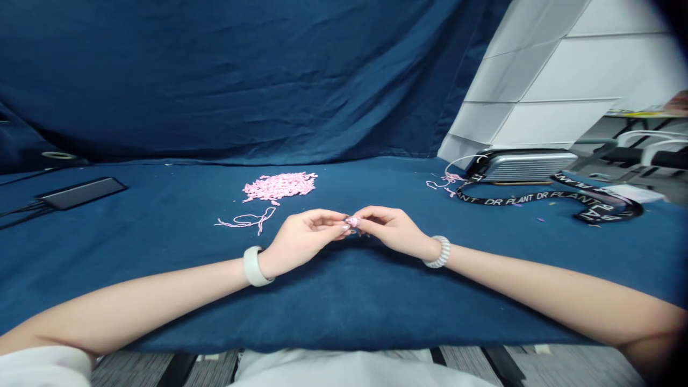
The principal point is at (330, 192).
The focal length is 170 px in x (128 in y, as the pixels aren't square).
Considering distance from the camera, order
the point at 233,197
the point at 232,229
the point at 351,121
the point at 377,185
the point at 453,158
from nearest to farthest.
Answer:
1. the point at 232,229
2. the point at 233,197
3. the point at 377,185
4. the point at 351,121
5. the point at 453,158

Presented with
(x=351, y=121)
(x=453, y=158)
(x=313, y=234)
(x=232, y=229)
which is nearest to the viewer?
(x=313, y=234)

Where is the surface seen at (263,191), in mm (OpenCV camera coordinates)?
(-182, -4, 460)

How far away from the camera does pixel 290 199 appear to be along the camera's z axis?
1.423 feet

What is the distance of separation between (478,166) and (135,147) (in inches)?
49.62

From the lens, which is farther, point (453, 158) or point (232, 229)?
point (453, 158)

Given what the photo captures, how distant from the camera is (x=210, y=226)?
1.136ft

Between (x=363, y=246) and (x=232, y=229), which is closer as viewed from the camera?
(x=363, y=246)

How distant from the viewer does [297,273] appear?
248 millimetres

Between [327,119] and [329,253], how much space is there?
1.829 ft

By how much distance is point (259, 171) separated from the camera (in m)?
0.611

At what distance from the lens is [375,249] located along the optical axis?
0.286 metres

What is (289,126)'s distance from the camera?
590 millimetres

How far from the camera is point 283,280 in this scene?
23.9 cm

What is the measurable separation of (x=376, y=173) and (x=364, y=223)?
39.1cm

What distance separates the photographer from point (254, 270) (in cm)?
18.5

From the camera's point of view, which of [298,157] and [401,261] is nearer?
[401,261]

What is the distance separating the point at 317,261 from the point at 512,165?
561 millimetres

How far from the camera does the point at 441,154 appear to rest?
699 mm

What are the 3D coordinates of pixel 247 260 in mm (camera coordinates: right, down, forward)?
(-93, 100, 191)

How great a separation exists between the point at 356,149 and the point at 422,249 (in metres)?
0.546

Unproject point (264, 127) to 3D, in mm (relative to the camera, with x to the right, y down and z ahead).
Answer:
(-229, -304, 591)

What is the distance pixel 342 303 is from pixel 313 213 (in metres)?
0.152
